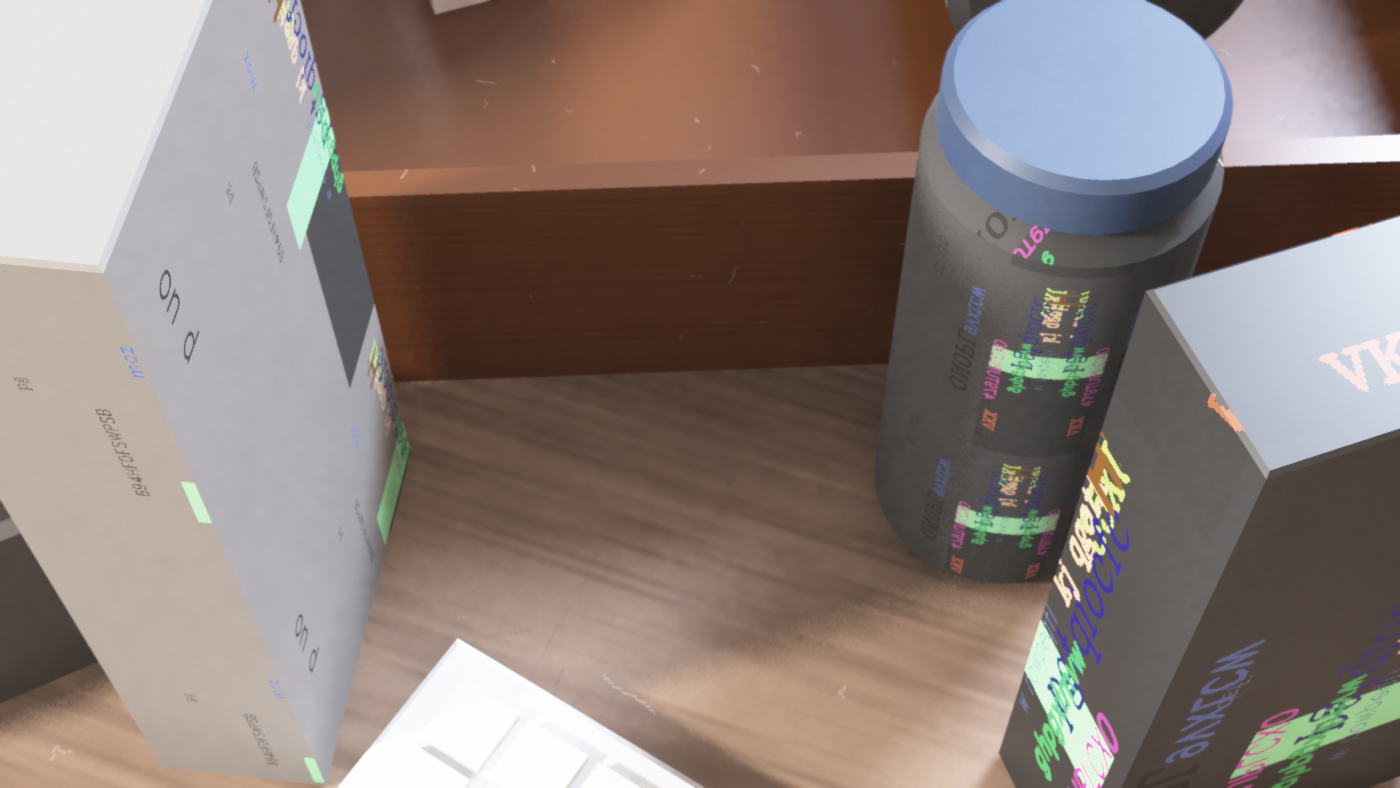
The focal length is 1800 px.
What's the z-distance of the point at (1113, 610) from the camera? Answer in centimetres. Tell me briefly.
33.0 cm from the camera.
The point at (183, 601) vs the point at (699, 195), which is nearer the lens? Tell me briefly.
The point at (183, 601) is the nearer one.
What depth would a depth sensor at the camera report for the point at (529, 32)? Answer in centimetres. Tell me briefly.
Somewhere near 55.9 cm.
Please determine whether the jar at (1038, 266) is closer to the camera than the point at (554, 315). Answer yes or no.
yes
